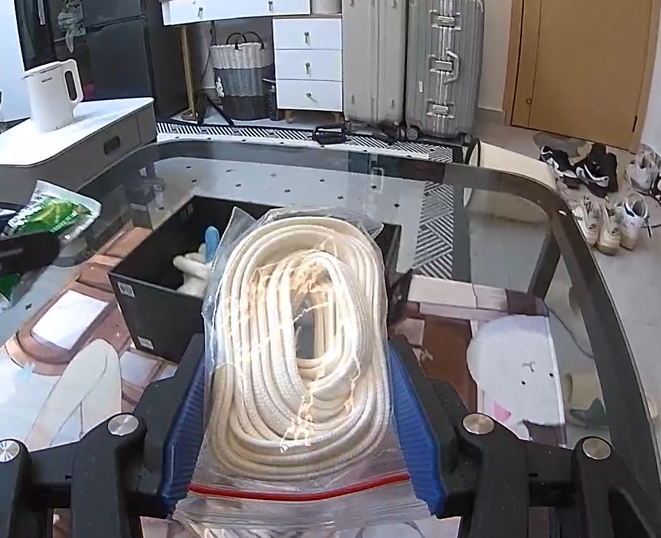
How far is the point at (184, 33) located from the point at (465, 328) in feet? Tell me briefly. Around 7.8 ft, point to point.
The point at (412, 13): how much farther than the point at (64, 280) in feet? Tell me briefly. Around 4.0 ft deeper.
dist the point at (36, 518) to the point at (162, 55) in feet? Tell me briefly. Around 8.1 ft.
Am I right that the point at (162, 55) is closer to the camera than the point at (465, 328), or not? No.
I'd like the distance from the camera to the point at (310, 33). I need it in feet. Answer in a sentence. It's roughly 5.7 ft from the lens.
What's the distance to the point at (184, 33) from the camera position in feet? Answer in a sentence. I'd say 6.6 ft.
